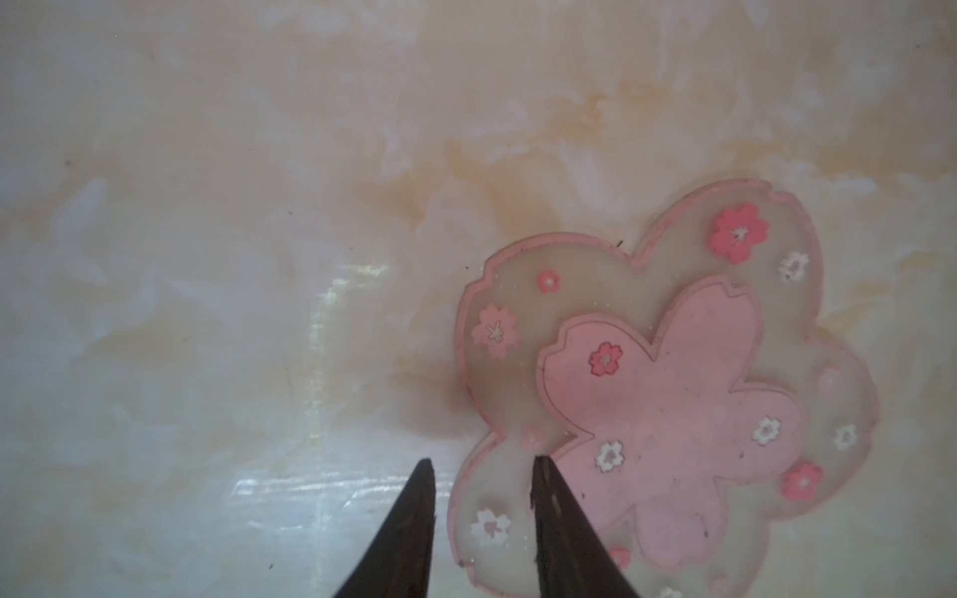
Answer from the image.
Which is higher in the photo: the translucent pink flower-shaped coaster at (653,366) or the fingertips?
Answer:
the translucent pink flower-shaped coaster at (653,366)
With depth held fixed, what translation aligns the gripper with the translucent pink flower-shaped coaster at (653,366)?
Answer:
6 cm to the right; 2 cm up
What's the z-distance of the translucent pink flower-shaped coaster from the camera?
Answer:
11 cm
